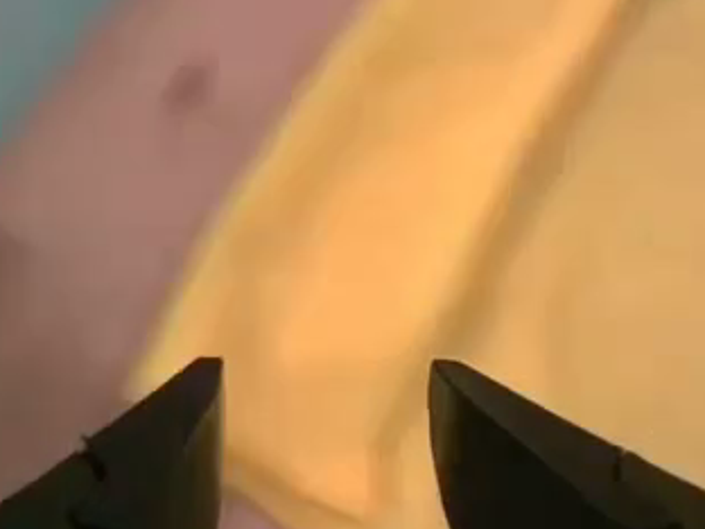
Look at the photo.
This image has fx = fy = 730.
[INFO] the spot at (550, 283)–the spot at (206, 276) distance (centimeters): 12.0
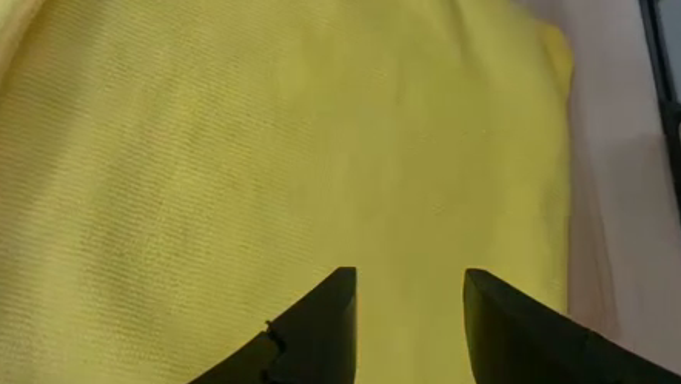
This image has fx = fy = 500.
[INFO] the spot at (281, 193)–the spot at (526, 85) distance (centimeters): 14.7
